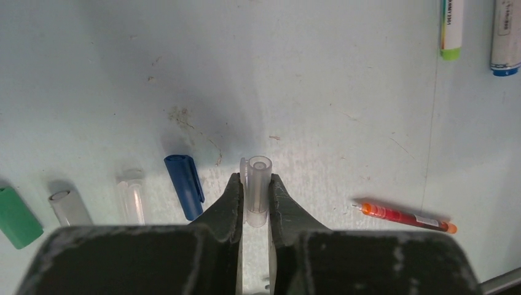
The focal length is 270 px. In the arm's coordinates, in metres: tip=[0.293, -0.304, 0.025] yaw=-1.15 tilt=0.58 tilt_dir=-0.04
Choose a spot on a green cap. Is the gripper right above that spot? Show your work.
Green cap: at (20, 227)
Where the gripper would land: (250, 166)
Offset right in the picture ≈ -0.122 m
Offset up in the picture ≈ -0.015 m
Picture right, in the arm's axes = (cos(yaw), sin(yaw)) = (cos(-1.15), sin(-1.15)) = (0.408, -0.913)
Picture up, in the arm's axes = (-sin(yaw), cos(yaw)) = (0.913, 0.408)
Move = offset right × picture right + offset up × picture up = -0.122 × (0.408, -0.913) + (-0.015) × (0.913, 0.408) = (-0.063, 0.105) m
New position = tip + move = (0.293, -0.304) + (-0.063, 0.105) = (0.230, -0.199) m
Distance to move = √((-0.063)² + 0.105²) = 0.122 m
Lined up (within 0.02 m)? 0.122 ≥ 0.02, so no
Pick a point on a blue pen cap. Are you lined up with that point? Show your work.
Blue pen cap: at (179, 163)
Where the gripper would land: (250, 166)
Offset right in the picture ≈ -0.041 m
Offset up in the picture ≈ 0.012 m
Picture right, in the arm's axes = (cos(yaw), sin(yaw)) = (cos(-1.15), sin(-1.15)) = (0.408, -0.913)
Picture up, in the arm's axes = (-sin(yaw), cos(yaw)) = (0.913, 0.408)
Move = offset right × picture right + offset up × picture up = -0.041 × (0.408, -0.913) + 0.012 × (0.913, 0.408) = (-0.006, 0.042) m
New position = tip + move = (0.293, -0.304) + (-0.006, 0.042) = (0.287, -0.262) m
Distance to move = √((-0.006)² + 0.042²) = 0.042 m
Lined up (within 0.02 m)? 0.042 ≥ 0.02, so no
